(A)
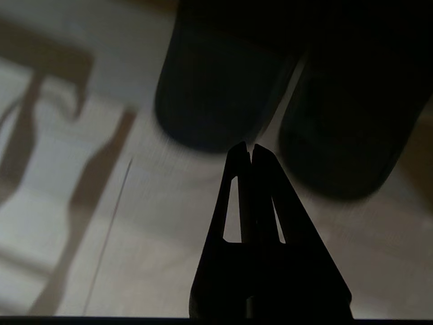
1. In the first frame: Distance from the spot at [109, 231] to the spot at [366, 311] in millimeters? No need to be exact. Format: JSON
{"answer_mm": 285}
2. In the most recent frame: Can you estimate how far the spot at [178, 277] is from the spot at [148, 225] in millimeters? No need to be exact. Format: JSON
{"answer_mm": 64}
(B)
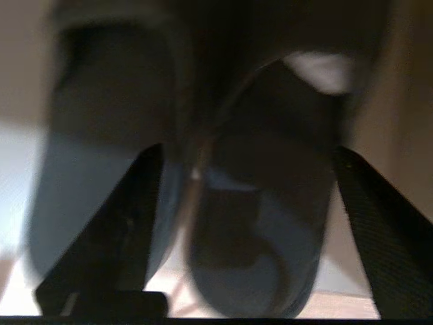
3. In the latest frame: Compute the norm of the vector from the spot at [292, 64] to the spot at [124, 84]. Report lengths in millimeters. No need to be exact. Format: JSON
{"answer_mm": 98}
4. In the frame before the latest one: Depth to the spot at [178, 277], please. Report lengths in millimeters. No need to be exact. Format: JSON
{"answer_mm": 308}
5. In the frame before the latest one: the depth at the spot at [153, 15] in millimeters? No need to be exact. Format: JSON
{"answer_mm": 202}
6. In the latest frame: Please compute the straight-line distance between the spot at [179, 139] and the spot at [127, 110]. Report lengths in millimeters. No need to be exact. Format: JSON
{"answer_mm": 33}
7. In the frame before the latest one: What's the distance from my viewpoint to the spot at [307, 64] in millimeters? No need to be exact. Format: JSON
{"answer_mm": 187}
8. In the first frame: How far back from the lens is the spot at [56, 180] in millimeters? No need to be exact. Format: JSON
{"answer_mm": 305}
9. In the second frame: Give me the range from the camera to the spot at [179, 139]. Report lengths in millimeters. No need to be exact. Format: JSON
{"answer_mm": 151}
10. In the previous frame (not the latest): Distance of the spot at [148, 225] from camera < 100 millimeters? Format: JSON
{"answer": false}
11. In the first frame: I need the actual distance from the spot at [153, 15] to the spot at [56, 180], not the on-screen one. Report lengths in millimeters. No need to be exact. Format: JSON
{"answer_mm": 200}
